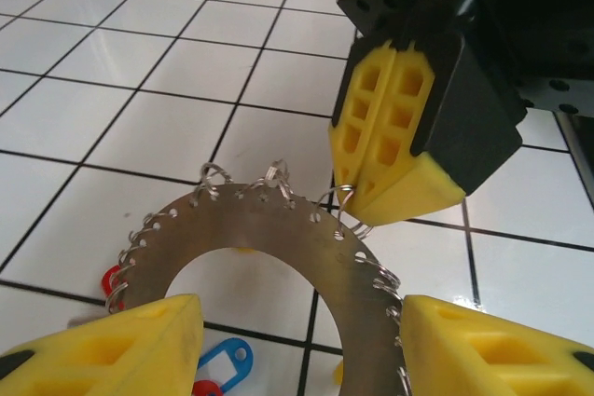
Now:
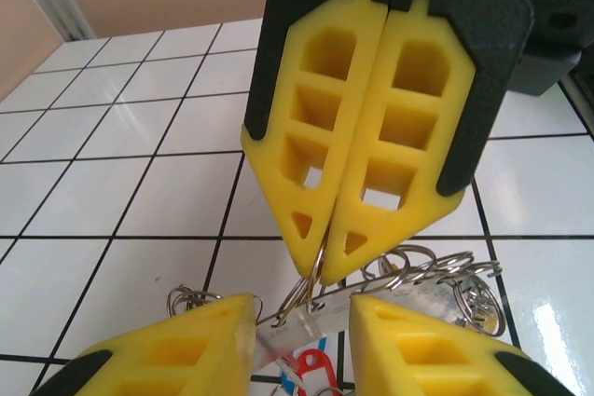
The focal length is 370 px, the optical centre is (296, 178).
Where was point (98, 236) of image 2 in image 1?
[64, 160]
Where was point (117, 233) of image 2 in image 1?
[87, 161]
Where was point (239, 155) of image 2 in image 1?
[231, 106]
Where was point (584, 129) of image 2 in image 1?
[565, 147]
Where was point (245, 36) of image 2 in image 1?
out of view
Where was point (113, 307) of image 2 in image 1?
[73, 236]
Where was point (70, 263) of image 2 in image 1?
[28, 183]
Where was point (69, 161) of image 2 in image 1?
[38, 77]
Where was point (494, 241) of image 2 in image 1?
[472, 233]
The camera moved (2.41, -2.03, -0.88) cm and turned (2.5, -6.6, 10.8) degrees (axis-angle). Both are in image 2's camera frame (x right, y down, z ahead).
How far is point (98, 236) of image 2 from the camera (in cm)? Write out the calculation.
Match in image 1: (64, 160)
Lens distortion: small
Without the rotation = (64, 160) rotated by (-2.5, 6.6, -10.8) degrees = (121, 214)
Shift in x = 121 − 98 = 23 px
Pixels from centre = 121 − 296 = -175 px
Depth = (focal length × move right − pixels from centre × move ahead) ÷ shift = (370 × 2.41 − (-175) × (-0.88)) ÷ 23 = (891.7 − 154) ÷ 23 = 737.7 ÷ 23 = 32.1 cm
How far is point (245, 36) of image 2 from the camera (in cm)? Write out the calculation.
Match in image 1: out of view, so can't triangulate
Depth ≈ 53.0 cm
